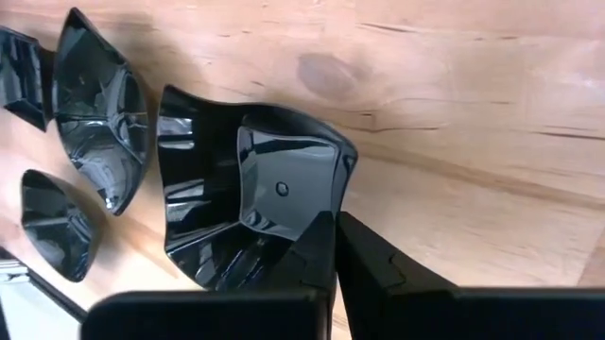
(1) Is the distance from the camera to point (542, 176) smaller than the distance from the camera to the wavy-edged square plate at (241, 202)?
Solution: Yes
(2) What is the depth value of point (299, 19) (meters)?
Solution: 0.120 metres
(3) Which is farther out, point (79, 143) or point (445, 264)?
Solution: Point (79, 143)
